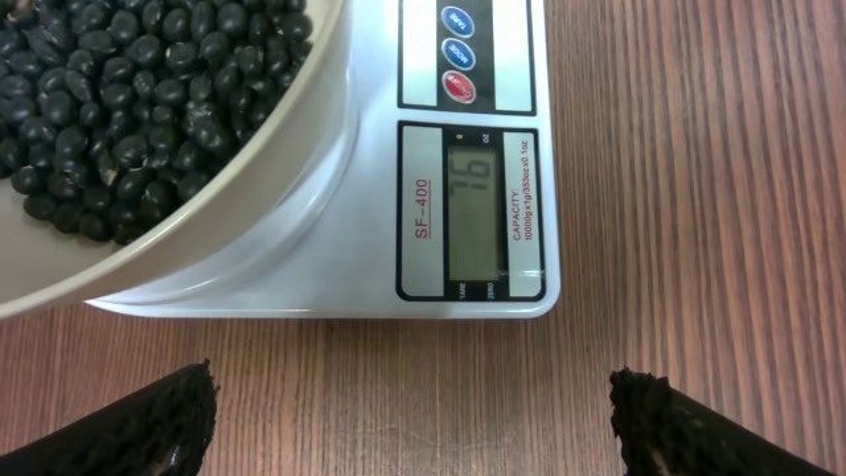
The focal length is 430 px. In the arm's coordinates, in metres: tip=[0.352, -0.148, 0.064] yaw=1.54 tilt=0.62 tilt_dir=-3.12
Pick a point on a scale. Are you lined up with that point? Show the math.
Scale: pixel (410, 233)
Going straight down, the gripper lands at: (427, 354)
Error right in the image ~ -0.006 m
Error up in the image ~ 0.046 m
Image right, in the arm's axes = (cos(yaw), sin(yaw)) = (cos(1.54), sin(1.54)) = (0.031, 1.000)
Image up, in the arm's axes = (-sin(yaw), cos(yaw)) = (-1.000, 0.031)
Move = error right * image right + error up * image up = -0.006 * (0.031, 1.000) + 0.046 * (-1.000, 0.031) = (-0.046, -0.005) m
Target = tip + move = (0.352, -0.148) + (-0.046, -0.005) = (0.306, -0.153) m
Distance to move = sqrt((-0.046)**2 + (-0.005)**2) = 0.046 m
Lined up (within 0.02 m)? 0.046 >= 0.02, so no
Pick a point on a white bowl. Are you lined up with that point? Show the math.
White bowl: pixel (103, 271)
Going straight down, the gripper lands at: (427, 354)
Error right in the image ~ -0.053 m
Error up in the image ~ 0.024 m
Image right, in the arm's axes = (cos(yaw), sin(yaw)) = (cos(1.54), sin(1.54)) = (0.031, 1.000)
Image up, in the arm's axes = (-sin(yaw), cos(yaw)) = (-1.000, 0.031)
Move = error right * image right + error up * image up = -0.053 * (0.031, 1.000) + 0.024 * (-1.000, 0.031) = (-0.026, -0.052) m
Target = tip + move = (0.352, -0.148) + (-0.026, -0.052) = (0.326, -0.200) m
Distance to move = sqrt((-0.026)**2 + (-0.052)**2) = 0.058 m
Lined up (within 0.02 m)? 0.058 >= 0.02, so no
